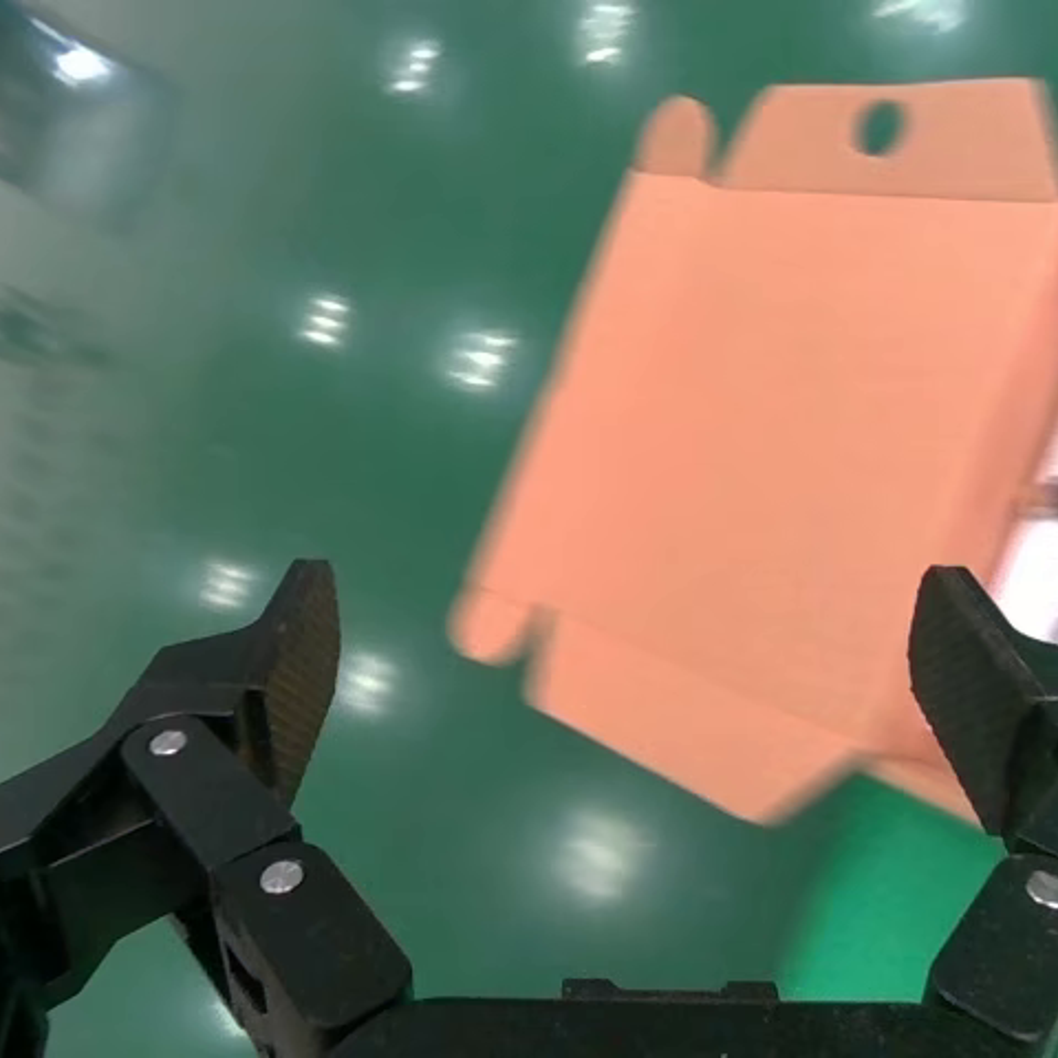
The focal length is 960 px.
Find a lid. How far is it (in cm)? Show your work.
Pixel: (779, 441)
Opposite edges: (691, 789), (876, 87)
Apparent span = sqrt((876 - 691)^2 + (789 - 87)^2) = 726 px
True span ≈ 31.6 cm
Depth = focal length * true span / apparent span = 960 * 31.6 / 726 = 41.8 cm
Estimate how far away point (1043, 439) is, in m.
0.377
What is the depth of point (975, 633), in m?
0.137
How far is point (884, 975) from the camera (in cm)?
37.5
